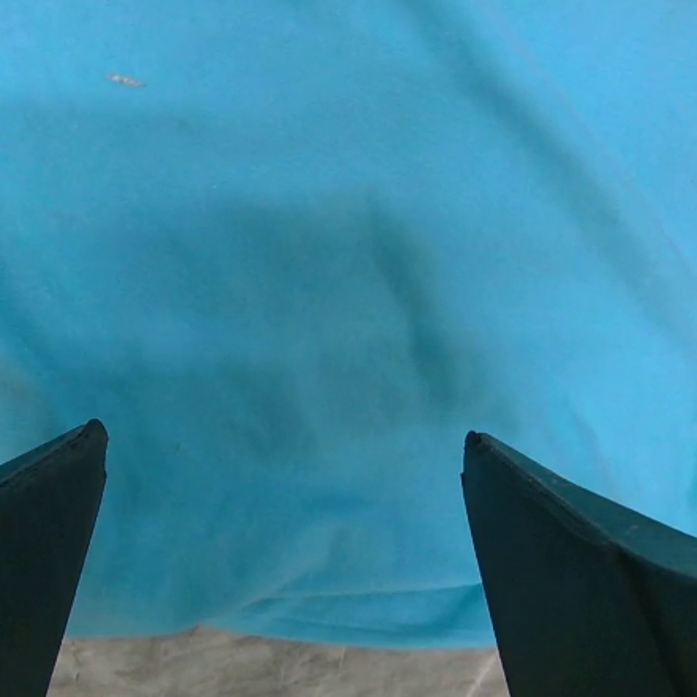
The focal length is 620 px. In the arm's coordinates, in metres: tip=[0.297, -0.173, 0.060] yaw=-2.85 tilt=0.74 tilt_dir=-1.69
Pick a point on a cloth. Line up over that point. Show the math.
Cloth: pixel (297, 234)
Going straight down, the gripper lands at: (237, 395)
Gap right in the image ≈ 0.019 m
Gap up in the image ≈ 0.049 m
Image right, in the arm's axes = (cos(yaw), sin(yaw)) = (cos(-2.85), sin(-2.85)) = (-0.958, -0.287)
Image up, in the arm's axes = (-sin(yaw), cos(yaw)) = (0.287, -0.958)
Move = gap right × image right + gap up × image up = 0.019 × (-0.958, -0.287) + 0.049 × (0.287, -0.958) = (-0.004, -0.052) m
Target = tip + move = (0.297, -0.173) + (-0.004, -0.052) = (0.293, -0.225) m
Length of the move = √((-0.004)² + (-0.052)²) = 0.052 m
Lined up to begin with (within 0.02 m)? 0.052 ≥ 0.02, so no
